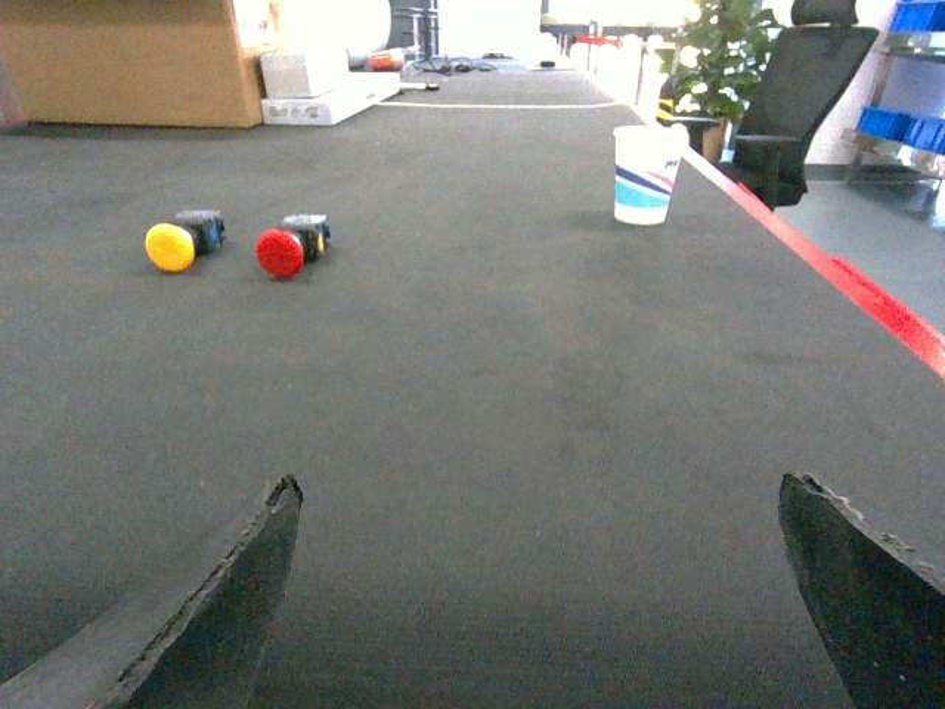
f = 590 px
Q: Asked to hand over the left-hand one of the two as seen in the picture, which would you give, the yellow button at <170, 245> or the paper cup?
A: the yellow button
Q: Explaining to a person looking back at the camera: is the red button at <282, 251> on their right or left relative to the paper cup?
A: right
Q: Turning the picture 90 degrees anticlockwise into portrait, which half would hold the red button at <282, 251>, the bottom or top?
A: bottom
